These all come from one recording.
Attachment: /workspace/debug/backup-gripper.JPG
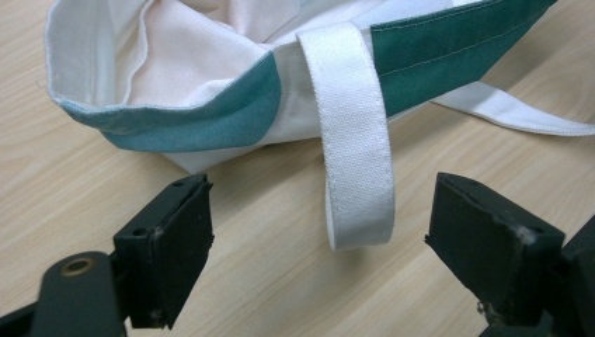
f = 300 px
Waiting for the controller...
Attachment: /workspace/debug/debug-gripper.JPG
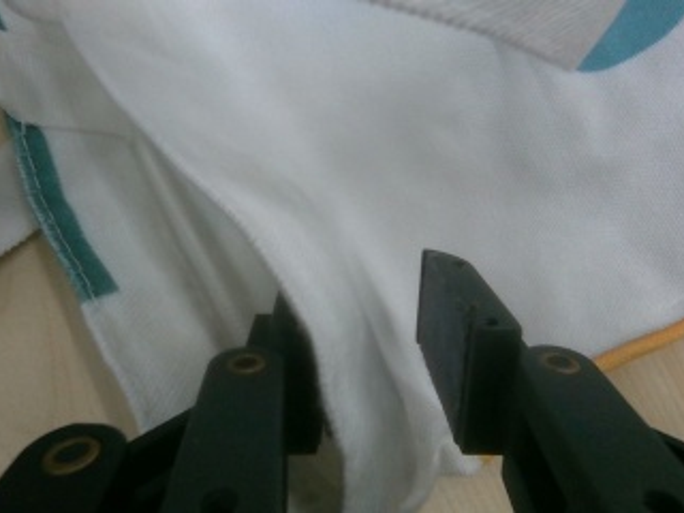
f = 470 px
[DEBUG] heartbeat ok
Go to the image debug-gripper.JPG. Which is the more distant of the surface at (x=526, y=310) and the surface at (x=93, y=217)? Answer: surface at (x=526, y=310)
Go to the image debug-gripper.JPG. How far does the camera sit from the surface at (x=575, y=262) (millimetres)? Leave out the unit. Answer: 139
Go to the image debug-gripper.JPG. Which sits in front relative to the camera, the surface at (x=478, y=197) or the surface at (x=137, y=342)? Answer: surface at (x=137, y=342)
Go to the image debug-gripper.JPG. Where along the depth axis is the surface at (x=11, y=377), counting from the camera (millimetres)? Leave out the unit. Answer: 104
